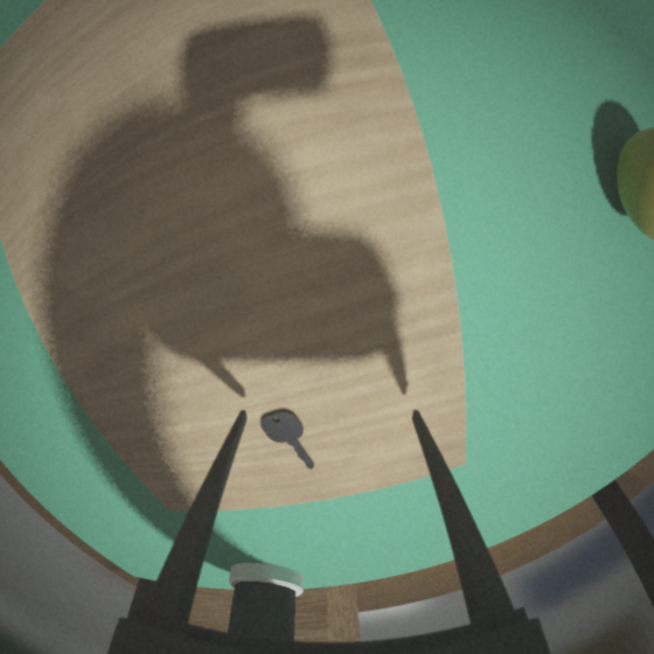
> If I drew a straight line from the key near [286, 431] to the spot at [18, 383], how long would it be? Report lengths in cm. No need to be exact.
roughly 24cm
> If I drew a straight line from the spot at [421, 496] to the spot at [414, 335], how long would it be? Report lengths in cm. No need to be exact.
roughly 15cm
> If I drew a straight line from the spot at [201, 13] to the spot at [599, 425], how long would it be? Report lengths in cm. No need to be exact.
roughly 40cm
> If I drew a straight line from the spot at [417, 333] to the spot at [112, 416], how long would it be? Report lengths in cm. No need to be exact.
roughly 20cm
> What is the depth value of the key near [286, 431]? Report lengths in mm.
roughly 165mm
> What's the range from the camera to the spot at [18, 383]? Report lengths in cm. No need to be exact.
roughly 16cm
